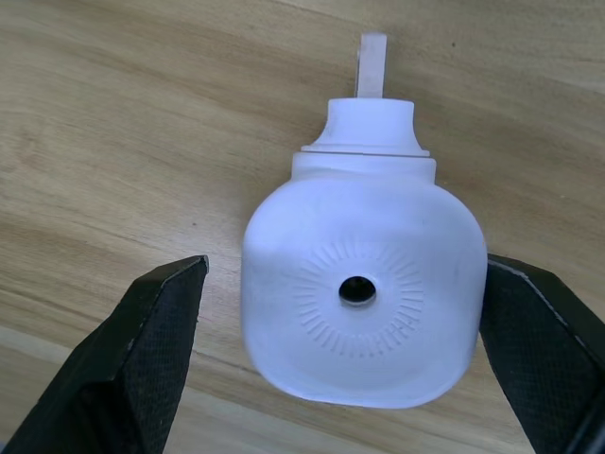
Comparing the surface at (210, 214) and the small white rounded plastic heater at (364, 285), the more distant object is the surface at (210, 214).
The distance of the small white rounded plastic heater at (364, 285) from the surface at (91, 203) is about 4 in.
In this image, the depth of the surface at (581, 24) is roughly 4 in.
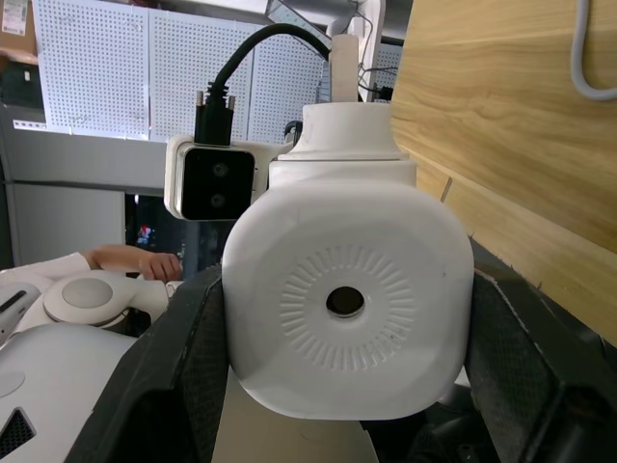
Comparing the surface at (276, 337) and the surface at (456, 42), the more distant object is the surface at (456, 42).
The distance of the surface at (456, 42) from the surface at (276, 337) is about 19 in.
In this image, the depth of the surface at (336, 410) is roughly 3 in.
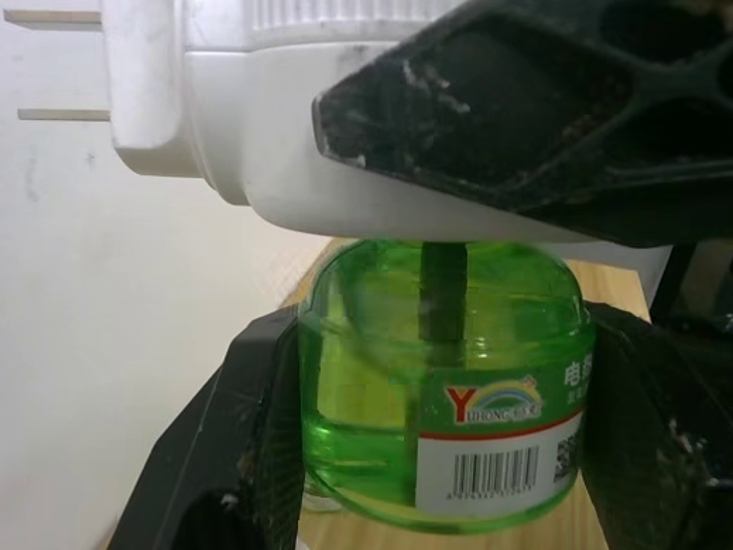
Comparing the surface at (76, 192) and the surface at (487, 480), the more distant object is the surface at (76, 192).
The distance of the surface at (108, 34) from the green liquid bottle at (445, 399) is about 2 in.
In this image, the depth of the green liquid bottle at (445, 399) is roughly 3 in.
